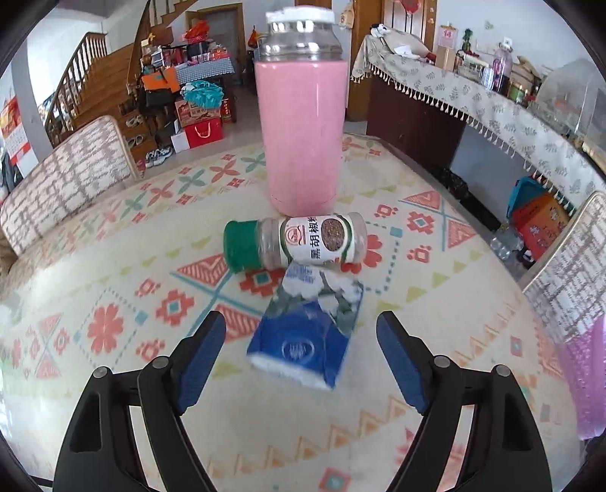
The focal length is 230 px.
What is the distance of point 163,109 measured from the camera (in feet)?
5.57

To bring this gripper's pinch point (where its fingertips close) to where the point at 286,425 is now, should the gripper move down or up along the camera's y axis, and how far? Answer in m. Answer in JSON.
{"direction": "down", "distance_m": 0.074}

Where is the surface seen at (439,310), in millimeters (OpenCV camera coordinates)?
(110, 48, 160)

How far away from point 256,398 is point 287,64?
21.6 cm

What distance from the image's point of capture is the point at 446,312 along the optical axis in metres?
0.16

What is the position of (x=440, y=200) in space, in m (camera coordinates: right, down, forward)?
(0.169, -0.063, 0.244)

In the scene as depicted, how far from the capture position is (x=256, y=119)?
2.32 metres

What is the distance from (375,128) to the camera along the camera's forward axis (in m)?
1.25

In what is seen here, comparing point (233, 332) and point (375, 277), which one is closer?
point (233, 332)

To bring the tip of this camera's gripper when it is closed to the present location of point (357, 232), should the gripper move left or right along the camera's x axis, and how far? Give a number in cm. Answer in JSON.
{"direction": "right", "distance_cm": 4.0}

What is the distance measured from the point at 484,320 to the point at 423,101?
110.5cm

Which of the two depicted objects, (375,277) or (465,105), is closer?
(375,277)

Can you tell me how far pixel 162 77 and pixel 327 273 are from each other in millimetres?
2513

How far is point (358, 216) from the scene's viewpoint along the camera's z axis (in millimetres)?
170

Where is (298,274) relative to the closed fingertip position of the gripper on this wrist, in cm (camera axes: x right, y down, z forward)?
(-0.2, -2.0, 2.4)

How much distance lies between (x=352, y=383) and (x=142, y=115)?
8.578ft

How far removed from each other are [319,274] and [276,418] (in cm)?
10.1

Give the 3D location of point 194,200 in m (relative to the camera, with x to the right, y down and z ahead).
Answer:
(-0.127, -0.061, 0.251)

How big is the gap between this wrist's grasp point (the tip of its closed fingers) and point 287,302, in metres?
0.01

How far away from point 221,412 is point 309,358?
74 mm

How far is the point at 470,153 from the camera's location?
114.7cm

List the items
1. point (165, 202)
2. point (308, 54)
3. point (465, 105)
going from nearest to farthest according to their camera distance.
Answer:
point (308, 54) → point (165, 202) → point (465, 105)

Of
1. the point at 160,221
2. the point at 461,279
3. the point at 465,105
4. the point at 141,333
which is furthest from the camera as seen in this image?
the point at 465,105

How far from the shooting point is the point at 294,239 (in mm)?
161

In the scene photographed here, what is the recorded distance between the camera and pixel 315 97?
133mm

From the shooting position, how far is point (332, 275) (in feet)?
0.50

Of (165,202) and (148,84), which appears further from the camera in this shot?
(148,84)
